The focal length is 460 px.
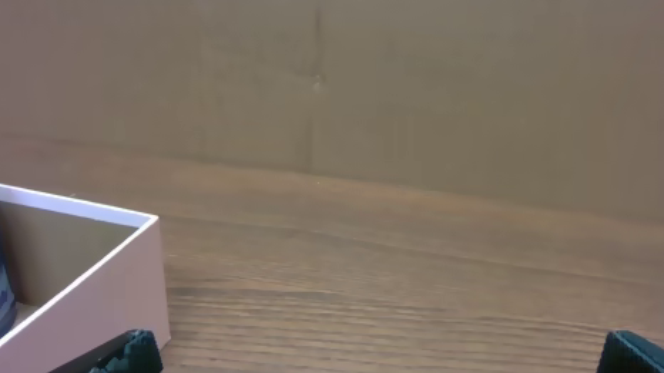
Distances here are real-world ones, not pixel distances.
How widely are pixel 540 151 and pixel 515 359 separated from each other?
31.7 cm

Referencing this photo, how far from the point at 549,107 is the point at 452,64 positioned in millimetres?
133

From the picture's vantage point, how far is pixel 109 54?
61.4 cm

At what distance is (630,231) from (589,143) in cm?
12.7

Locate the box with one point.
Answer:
(56, 289)

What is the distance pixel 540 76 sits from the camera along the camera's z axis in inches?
21.25

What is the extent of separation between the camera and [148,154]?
65.9cm

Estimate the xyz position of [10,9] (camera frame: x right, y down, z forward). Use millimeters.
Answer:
(-397, -220, 607)

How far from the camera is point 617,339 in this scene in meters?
0.083

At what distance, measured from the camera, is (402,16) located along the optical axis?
1.766ft

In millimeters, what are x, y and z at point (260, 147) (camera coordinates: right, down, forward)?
(-95, -53, 637)

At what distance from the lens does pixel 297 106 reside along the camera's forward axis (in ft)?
1.986

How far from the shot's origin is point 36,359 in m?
0.225

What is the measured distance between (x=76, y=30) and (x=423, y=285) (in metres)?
0.528

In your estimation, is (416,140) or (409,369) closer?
(409,369)

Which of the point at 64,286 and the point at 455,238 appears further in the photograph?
the point at 455,238

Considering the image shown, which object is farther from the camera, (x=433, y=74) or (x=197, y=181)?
(x=197, y=181)

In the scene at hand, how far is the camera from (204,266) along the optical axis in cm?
43.7
